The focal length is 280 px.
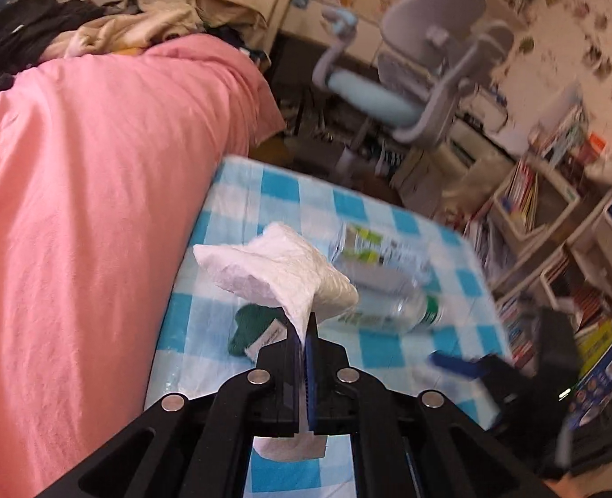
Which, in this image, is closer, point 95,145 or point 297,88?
point 95,145

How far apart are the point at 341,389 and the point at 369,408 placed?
0.01 metres

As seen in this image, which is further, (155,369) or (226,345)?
(226,345)

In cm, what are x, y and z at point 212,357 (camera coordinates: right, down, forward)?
(-7.5, 8.7, 20.1)

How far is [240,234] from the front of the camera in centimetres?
29.7

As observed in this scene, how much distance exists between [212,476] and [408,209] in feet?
4.65

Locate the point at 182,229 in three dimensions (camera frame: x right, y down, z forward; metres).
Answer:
(-0.122, -0.019, 0.252)

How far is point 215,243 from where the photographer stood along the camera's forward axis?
10.80 inches

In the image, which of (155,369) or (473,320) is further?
(473,320)

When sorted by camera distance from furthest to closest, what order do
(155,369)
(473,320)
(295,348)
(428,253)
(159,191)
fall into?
(428,253)
(473,320)
(159,191)
(155,369)
(295,348)

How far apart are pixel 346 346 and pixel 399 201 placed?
4.237ft

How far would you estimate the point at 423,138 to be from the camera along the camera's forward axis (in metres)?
0.61

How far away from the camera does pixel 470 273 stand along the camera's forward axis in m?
0.44

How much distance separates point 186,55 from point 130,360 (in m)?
0.61

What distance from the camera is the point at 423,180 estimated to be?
1.23m

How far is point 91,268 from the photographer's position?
0.518 ft

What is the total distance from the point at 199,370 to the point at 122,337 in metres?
0.07

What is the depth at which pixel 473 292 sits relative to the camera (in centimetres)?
40.6

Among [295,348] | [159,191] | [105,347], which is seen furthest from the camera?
[159,191]

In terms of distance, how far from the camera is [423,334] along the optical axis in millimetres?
308

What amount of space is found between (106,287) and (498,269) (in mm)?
1147

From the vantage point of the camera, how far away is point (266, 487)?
0.15 meters

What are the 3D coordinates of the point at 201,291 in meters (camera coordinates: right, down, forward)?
(-0.095, 0.039, 0.235)
